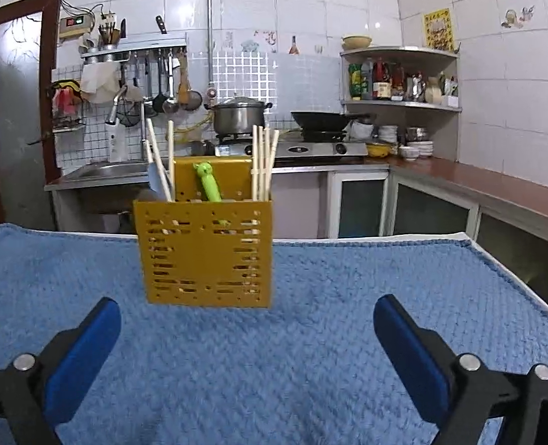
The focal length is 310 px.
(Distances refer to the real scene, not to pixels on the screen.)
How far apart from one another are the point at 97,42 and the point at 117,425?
1773 mm

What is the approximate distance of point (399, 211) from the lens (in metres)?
1.37

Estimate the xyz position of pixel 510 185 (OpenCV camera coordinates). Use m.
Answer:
(0.988, -0.135, 0.994)

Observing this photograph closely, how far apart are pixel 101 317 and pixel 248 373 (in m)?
0.20

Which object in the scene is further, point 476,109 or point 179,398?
point 476,109

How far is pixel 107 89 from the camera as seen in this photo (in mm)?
1310

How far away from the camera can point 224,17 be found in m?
1.47

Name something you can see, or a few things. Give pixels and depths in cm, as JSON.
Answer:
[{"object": "steel pot", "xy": [238, 116], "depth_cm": 130.8}, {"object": "stove", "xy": [295, 149], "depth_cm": 130.5}, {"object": "perforated plastic utensil holder", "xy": [205, 254], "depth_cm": 33.4}, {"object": "dark wok", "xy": [319, 120], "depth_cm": 142.1}]

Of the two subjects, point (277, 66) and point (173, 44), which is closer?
point (173, 44)

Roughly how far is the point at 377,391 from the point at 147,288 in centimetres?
28.0

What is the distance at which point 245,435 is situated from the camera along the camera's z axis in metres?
0.19

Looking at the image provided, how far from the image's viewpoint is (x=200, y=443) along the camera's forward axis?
18.1cm

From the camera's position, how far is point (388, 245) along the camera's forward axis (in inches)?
20.66

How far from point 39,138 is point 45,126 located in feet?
0.30

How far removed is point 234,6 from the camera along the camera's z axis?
4.801 ft

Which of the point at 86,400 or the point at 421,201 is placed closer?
the point at 86,400

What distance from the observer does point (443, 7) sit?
1.35 m

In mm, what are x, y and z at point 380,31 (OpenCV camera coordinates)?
(771, -1301, 1748)
